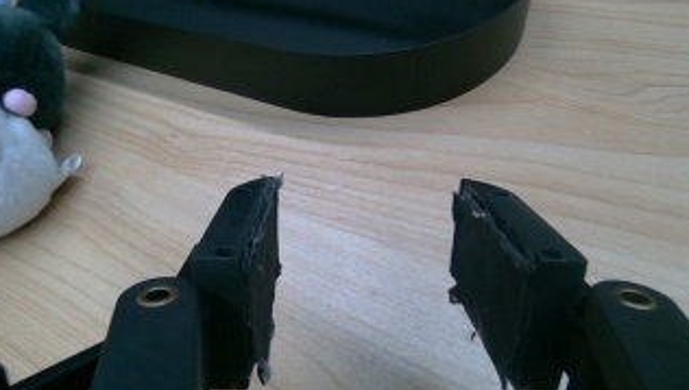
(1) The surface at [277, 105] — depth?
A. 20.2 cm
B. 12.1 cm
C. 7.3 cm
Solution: A
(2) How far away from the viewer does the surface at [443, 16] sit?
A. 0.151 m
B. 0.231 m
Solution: B
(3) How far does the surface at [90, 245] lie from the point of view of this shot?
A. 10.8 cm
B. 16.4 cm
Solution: B
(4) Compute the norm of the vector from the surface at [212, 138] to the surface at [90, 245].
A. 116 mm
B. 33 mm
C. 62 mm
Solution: C
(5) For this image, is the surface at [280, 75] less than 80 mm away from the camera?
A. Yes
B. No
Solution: B
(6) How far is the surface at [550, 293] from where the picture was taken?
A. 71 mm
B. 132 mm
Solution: A
